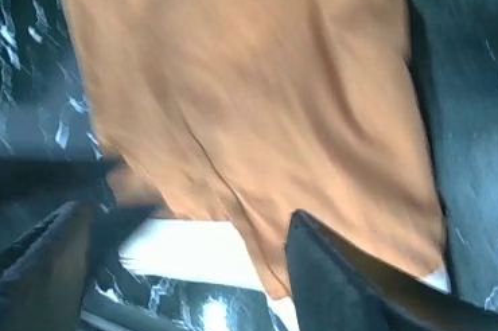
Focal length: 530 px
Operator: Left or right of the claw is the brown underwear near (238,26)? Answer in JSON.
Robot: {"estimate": "right"}
